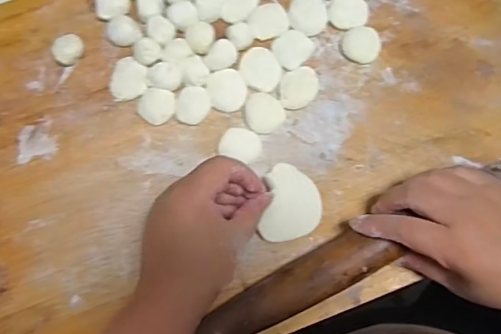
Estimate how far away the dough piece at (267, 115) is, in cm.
41.2
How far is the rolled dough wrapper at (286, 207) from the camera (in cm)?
39.5
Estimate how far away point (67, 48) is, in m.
0.412
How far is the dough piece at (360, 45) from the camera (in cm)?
42.3
